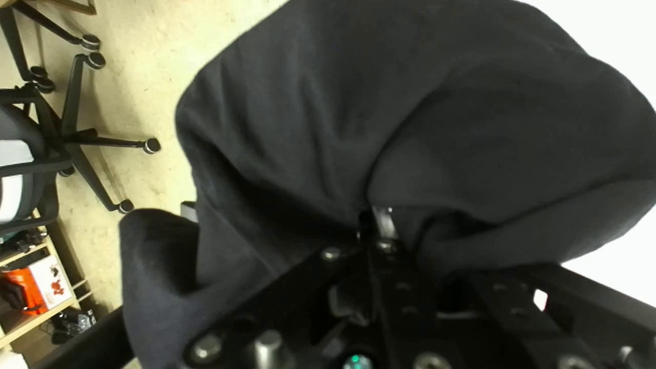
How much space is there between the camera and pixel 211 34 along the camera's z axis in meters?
1.461

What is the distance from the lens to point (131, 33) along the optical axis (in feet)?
5.371

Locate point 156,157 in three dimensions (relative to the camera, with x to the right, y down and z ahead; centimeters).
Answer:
(-83.0, -13.0, 182.4)

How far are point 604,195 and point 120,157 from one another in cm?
216.5

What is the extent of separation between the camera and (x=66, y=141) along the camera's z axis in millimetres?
1690

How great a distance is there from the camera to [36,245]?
2224mm

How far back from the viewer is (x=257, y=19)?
1.357m

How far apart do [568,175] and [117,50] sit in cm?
199.1

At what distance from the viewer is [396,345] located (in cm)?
7.7

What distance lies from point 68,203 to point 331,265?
8.924 ft

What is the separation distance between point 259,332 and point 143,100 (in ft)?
6.204

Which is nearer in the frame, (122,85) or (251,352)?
(251,352)

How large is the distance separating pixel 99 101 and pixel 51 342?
183.4cm

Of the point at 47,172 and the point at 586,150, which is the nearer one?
the point at 586,150

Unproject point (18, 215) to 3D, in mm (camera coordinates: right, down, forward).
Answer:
(-1255, 127, 1528)

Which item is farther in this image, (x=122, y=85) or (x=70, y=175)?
(x=70, y=175)

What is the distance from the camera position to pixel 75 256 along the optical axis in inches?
98.34

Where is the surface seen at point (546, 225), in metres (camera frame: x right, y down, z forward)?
(0.063, 0.012, 0.108)

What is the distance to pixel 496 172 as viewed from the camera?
0.111 m

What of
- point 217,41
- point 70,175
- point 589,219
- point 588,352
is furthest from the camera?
point 70,175

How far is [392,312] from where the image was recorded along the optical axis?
0.089m

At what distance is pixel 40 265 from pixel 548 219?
111.38 inches

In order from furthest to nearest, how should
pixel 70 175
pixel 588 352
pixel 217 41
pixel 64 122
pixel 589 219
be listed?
pixel 70 175 > pixel 64 122 > pixel 217 41 > pixel 589 219 > pixel 588 352
